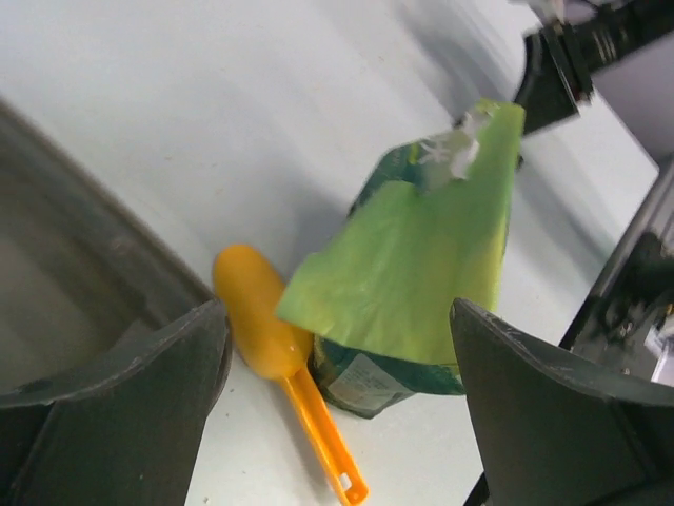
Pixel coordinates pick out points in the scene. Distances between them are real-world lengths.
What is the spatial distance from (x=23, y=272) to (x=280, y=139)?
0.24m

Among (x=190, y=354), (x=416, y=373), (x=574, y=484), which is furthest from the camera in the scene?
(x=416, y=373)

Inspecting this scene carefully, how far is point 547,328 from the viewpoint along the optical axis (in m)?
0.48

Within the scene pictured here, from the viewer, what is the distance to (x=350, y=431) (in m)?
0.36

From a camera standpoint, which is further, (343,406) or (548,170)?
(548,170)

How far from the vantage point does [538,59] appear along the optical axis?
0.43m

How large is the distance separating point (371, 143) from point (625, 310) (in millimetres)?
390

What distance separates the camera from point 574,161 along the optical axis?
58.4 centimetres

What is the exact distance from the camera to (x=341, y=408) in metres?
0.35

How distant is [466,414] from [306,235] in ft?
0.78

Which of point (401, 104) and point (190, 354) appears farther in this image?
point (401, 104)

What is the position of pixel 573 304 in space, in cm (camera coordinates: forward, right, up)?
(50.6, 28.6, -5.5)

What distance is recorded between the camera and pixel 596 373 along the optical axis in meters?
0.08

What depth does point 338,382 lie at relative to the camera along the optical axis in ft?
1.00

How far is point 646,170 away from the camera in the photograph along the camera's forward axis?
0.65 m

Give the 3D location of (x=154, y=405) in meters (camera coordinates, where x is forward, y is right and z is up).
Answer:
(0.096, -0.044, -0.034)

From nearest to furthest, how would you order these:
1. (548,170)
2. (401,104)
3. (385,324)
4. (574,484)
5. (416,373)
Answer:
(574,484)
(385,324)
(416,373)
(401,104)
(548,170)

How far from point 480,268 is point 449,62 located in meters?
0.44

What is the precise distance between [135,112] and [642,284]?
2.043 feet

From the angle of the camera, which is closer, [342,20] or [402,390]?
[402,390]

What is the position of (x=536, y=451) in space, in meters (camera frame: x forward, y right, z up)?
(0.085, 0.041, -0.040)

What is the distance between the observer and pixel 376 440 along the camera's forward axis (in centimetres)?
36.6

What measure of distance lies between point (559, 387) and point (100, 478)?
0.285 feet
